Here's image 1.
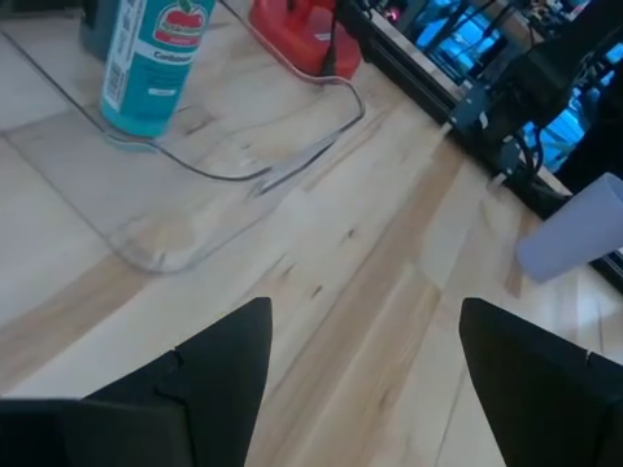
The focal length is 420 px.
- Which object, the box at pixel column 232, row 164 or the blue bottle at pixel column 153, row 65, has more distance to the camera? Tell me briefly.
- It would be the box.
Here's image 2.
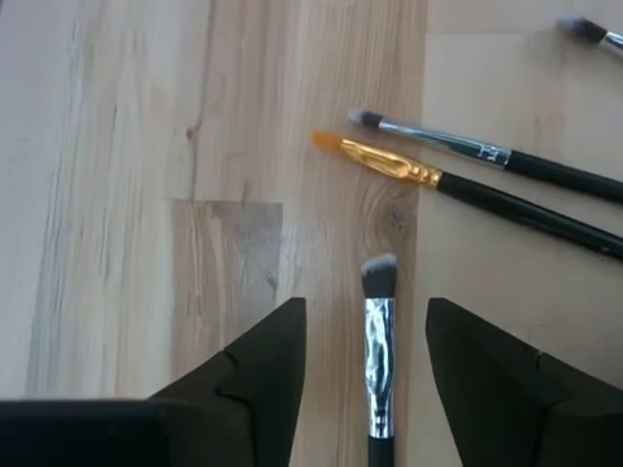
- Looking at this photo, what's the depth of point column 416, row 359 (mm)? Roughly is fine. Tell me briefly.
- I'd say 127 millimetres.
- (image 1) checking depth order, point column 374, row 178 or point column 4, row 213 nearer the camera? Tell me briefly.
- It looks like point column 4, row 213 is nearer.
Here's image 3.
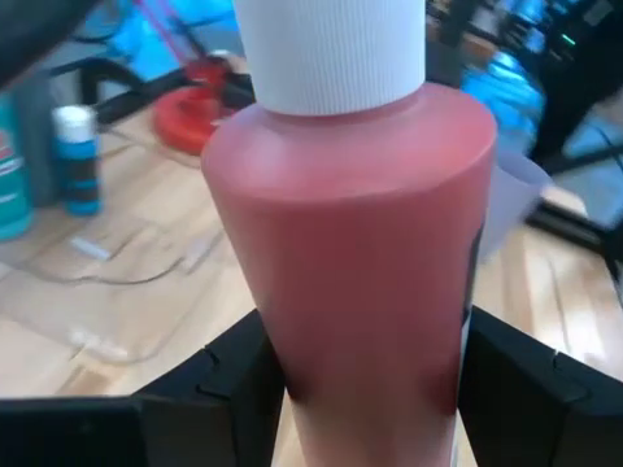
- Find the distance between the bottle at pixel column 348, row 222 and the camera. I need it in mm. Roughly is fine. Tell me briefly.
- It's roughly 56 millimetres from the lens.
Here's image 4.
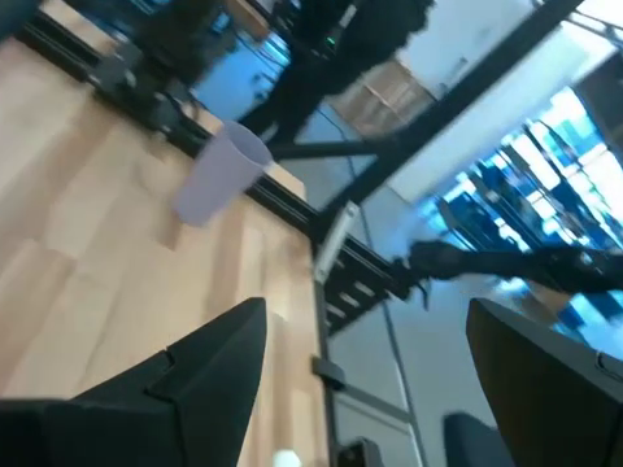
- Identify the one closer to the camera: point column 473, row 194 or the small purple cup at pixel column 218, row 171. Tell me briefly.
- The small purple cup at pixel column 218, row 171 is nearer.
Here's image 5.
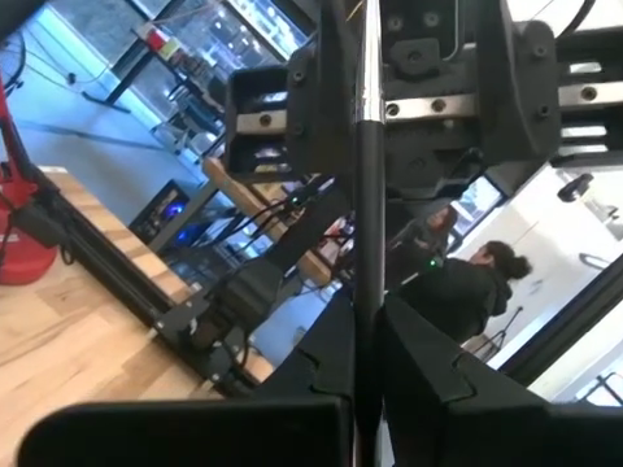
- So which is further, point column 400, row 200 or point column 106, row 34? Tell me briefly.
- point column 106, row 34
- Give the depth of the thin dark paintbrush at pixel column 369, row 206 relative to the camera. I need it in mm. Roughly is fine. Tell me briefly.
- Its depth is about 97 millimetres.
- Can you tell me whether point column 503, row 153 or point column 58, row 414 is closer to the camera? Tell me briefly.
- Point column 58, row 414, I think.
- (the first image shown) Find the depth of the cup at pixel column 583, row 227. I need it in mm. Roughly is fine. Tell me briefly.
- Looks like 434 millimetres.
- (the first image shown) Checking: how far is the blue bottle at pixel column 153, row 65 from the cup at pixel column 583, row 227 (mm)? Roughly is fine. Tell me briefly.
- Close to 437 millimetres.
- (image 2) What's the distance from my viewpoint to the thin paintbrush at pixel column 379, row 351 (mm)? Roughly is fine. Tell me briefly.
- Around 128 millimetres.
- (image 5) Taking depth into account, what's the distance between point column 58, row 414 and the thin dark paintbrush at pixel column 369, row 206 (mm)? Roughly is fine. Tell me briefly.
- About 74 millimetres, straight-line.
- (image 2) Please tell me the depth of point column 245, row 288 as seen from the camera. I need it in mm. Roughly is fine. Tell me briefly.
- Approximately 140 millimetres.
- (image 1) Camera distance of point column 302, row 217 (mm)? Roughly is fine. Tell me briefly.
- 359 millimetres, roughly.
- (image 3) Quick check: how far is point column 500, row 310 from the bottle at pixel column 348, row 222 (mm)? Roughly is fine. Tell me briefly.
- Approximately 485 millimetres.
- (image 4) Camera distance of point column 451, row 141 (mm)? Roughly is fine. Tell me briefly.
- It's about 4394 millimetres away.
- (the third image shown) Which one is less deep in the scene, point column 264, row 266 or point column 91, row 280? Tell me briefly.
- Point column 264, row 266 is closer to the camera.
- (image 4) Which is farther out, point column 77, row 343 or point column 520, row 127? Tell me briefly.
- Point column 520, row 127 sits farther back.
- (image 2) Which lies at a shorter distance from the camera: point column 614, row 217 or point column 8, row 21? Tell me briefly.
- Point column 614, row 217 is nearer.
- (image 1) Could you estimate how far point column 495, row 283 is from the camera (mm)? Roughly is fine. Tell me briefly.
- About 447 millimetres from the camera.
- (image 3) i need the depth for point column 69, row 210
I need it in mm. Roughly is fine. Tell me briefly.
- About 427 millimetres from the camera.
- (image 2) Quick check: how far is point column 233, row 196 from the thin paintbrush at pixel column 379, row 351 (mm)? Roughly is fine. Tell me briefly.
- Roughly 70 millimetres.
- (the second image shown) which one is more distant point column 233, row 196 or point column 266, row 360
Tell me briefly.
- Point column 233, row 196 is the farther one.
